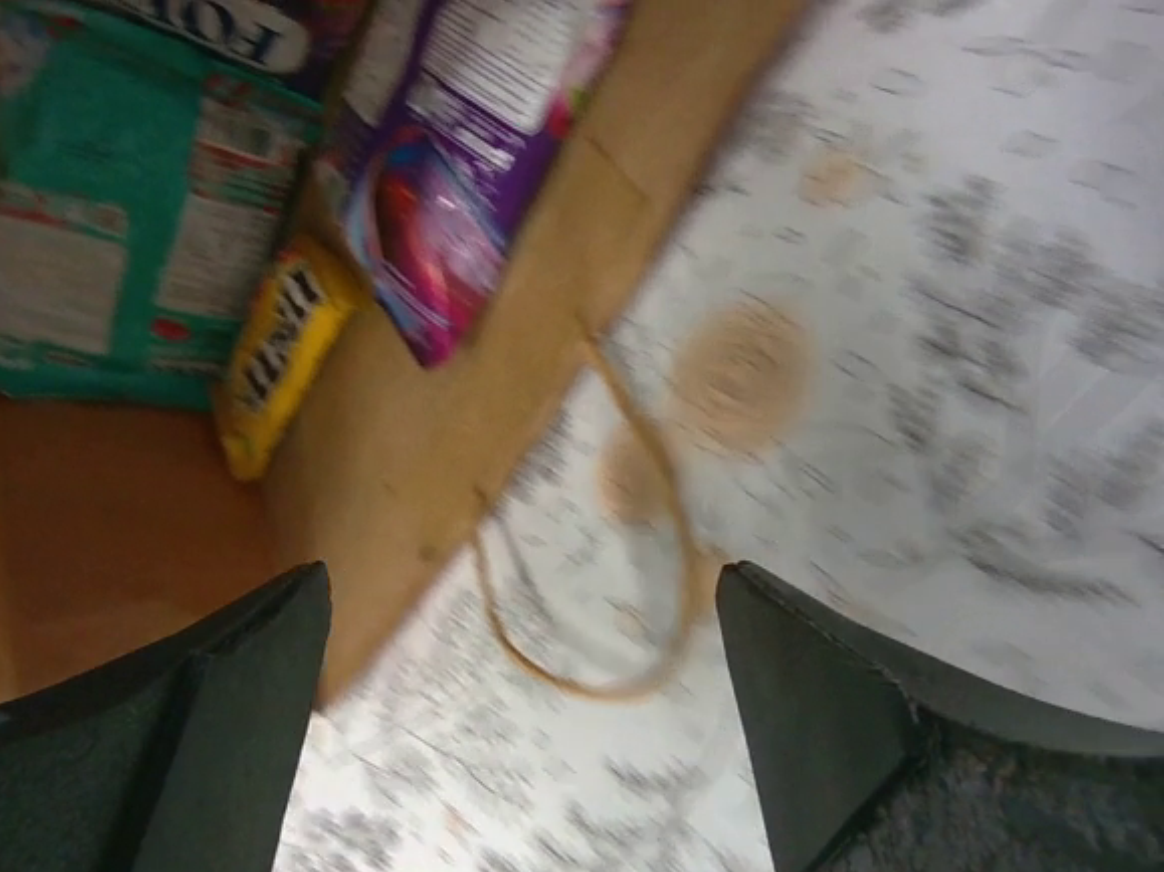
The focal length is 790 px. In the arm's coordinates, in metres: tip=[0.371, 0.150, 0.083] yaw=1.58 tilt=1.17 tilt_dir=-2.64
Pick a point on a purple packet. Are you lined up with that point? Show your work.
Purple packet: at (461, 175)
Where the gripper would land if it went straight down: (751, 571)
Offset right in the picture: about -0.080 m
Offset up in the picture: about 0.123 m
Picture right, in the arm's axes = (cos(yaw), sin(yaw)) = (cos(1.58), sin(1.58)) = (-0.009, 1.000)
Picture up, in the arm's axes = (-sin(yaw), cos(yaw)) = (-1.000, -0.009)
Move = offset right * picture right + offset up * picture up = -0.080 * (-0.009, 1.000) + 0.123 * (-1.000, -0.009) = (-0.122, -0.081) m
New position = tip + move = (0.371, 0.150) + (-0.122, -0.081) = (0.249, 0.069) m
Length of the move = sqrt((-0.122)^2 + (-0.081)^2) = 0.146 m
Lined up (within 0.02 m)? 0.146 >= 0.02, so no
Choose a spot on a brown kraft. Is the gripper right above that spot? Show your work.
Brown kraft: at (421, 437)
Where the gripper would land if it went straight down: (751, 571)
Offset right in the picture: about -0.141 m
Offset up in the picture: about 0.048 m
Picture right, in the arm's axes = (cos(yaw), sin(yaw)) = (cos(1.58), sin(1.58)) = (-0.009, 1.000)
Picture up, in the arm's axes = (-sin(yaw), cos(yaw)) = (-1.000, -0.009)
Move = offset right * picture right + offset up * picture up = -0.141 * (-0.009, 1.000) + 0.048 * (-1.000, -0.009) = (-0.047, -0.141) m
New position = tip + move = (0.371, 0.150) + (-0.047, -0.141) = (0.324, 0.009) m
Length of the move = sqrt((-0.047)^2 + (-0.141)^2) = 0.149 m
Lined up (within 0.02 m)? 0.149 >= 0.02, so no
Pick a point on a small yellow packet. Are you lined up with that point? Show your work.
Small yellow packet: at (280, 346)
Where the gripper would land if it went straight down: (751, 571)
Offset right in the picture: about -0.228 m
Offset up in the picture: about 0.097 m
Picture right, in the arm's axes = (cos(yaw), sin(yaw)) = (cos(1.58), sin(1.58)) = (-0.009, 1.000)
Picture up, in the arm's axes = (-sin(yaw), cos(yaw)) = (-1.000, -0.009)
Move = offset right * picture right + offset up * picture up = -0.228 * (-0.009, 1.000) + 0.097 * (-1.000, -0.009) = (-0.095, -0.229) m
New position = tip + move = (0.371, 0.150) + (-0.095, -0.229) = (0.276, -0.079) m
Length of the move = sqrt((-0.095)^2 + (-0.229)^2) = 0.248 m
Lined up (within 0.02 m)? 0.248 >= 0.02, so no
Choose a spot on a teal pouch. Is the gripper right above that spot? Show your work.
Teal pouch: at (89, 195)
Where the gripper would land if it went straight down: (751, 571)
Offset right in the picture: about -0.253 m
Offset up in the picture: about 0.155 m
Picture right, in the arm's axes = (cos(yaw), sin(yaw)) = (cos(1.58), sin(1.58)) = (-0.009, 1.000)
Picture up, in the arm's axes = (-sin(yaw), cos(yaw)) = (-1.000, -0.009)
Move = offset right * picture right + offset up * picture up = -0.253 * (-0.009, 1.000) + 0.155 * (-1.000, -0.009) = (-0.153, -0.254) m
New position = tip + move = (0.371, 0.150) + (-0.153, -0.254) = (0.218, -0.104) m
Length of the move = sqrt((-0.153)^2 + (-0.254)^2) = 0.297 m
Lined up (within 0.02 m)? 0.297 >= 0.02, so no
